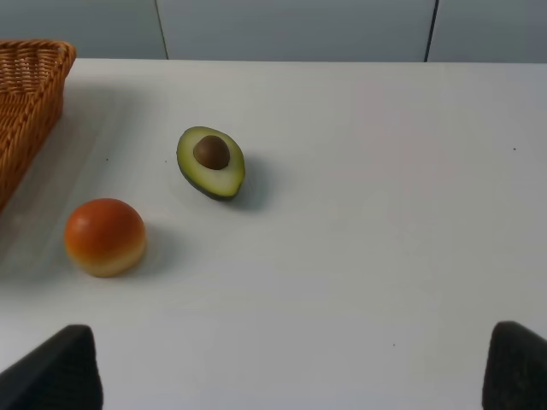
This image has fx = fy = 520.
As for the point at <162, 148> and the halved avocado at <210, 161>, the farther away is the point at <162, 148>.
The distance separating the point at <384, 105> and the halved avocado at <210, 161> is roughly 22 cm.
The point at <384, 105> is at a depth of 56 cm.
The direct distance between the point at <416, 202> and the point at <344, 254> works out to 9 cm.
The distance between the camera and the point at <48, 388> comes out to 10 cm.
